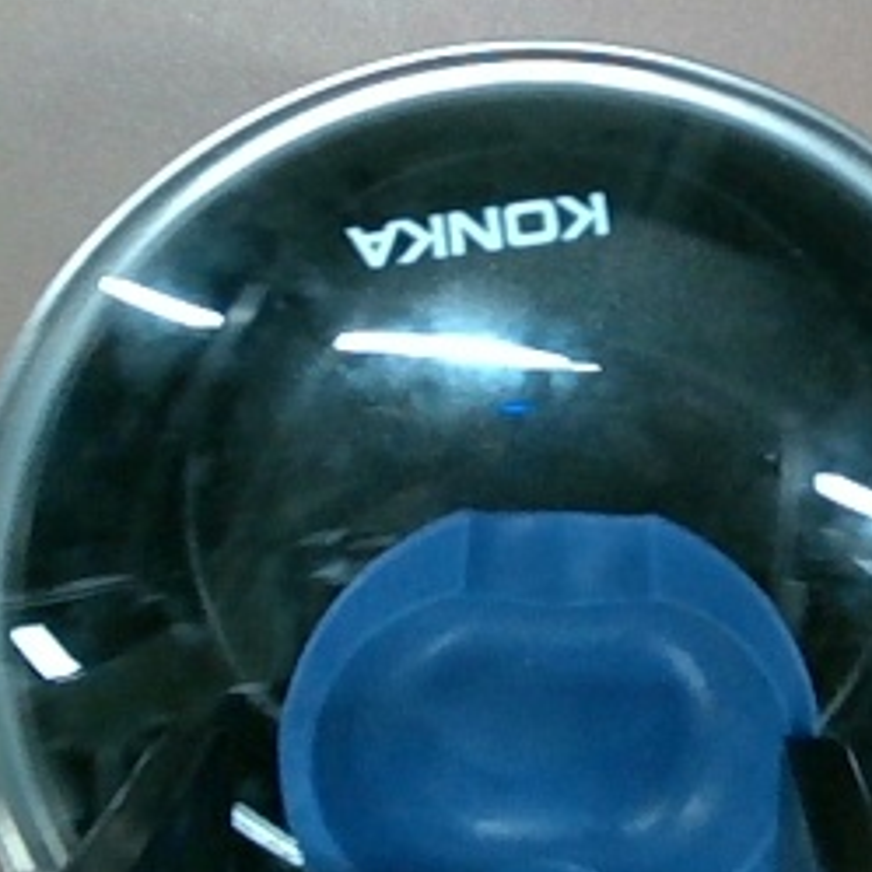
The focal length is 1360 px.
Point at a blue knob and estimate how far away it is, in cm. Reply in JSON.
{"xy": [548, 744], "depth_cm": 14.7}
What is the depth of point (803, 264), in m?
0.191
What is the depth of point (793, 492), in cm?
19.3
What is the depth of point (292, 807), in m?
0.144
